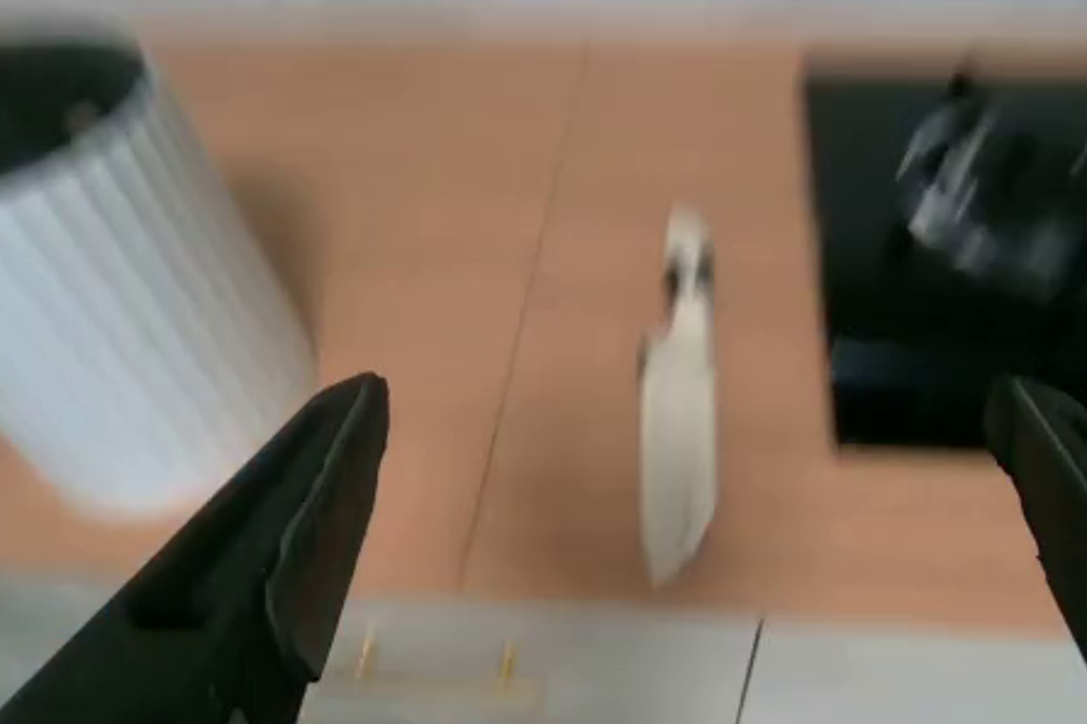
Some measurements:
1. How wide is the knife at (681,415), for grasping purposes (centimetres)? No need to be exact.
I'd put it at 4 cm.
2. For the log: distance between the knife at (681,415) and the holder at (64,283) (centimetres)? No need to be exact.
About 30 cm apart.
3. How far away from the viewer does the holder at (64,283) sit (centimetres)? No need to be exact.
About 32 cm.
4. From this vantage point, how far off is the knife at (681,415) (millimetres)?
Close to 468 mm.
